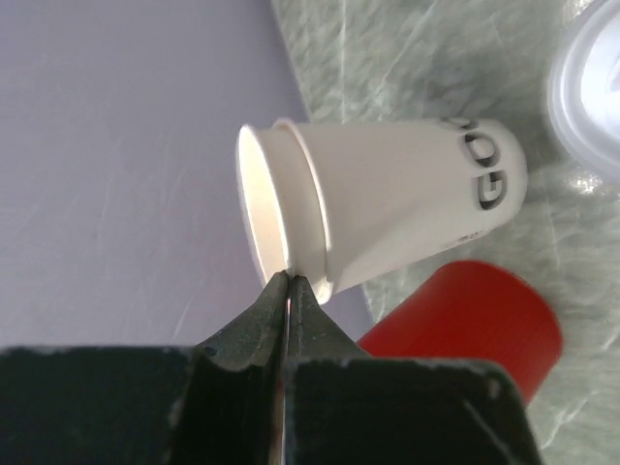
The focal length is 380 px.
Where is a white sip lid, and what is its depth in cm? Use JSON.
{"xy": [584, 79], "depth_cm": 17.7}
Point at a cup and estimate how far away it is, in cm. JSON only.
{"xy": [352, 202], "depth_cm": 14.6}
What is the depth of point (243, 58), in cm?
34.2
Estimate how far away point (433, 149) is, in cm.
16.7
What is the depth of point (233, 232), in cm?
35.1
